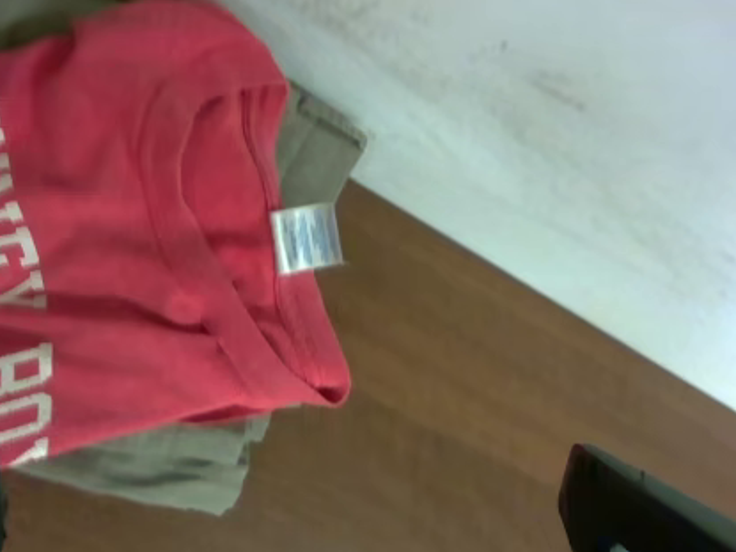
The small white neck tag lies roughly 22.3cm from the fingertips.
